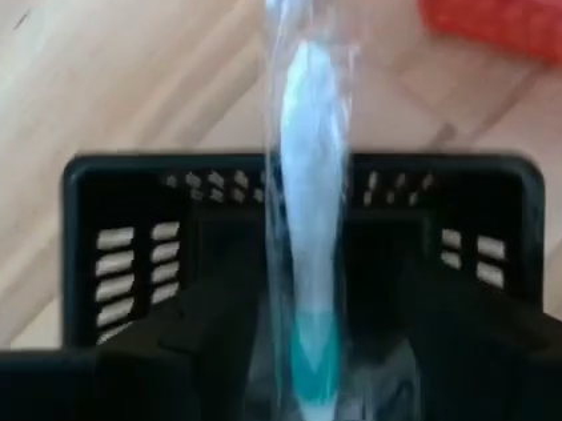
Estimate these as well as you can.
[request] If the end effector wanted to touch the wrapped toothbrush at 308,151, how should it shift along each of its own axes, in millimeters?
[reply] 7 millimetres to the left, 33 millimetres up and 8 millimetres back.
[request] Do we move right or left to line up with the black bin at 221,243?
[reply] I'd say left.
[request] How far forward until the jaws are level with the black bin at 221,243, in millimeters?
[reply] Looks like 42 millimetres.
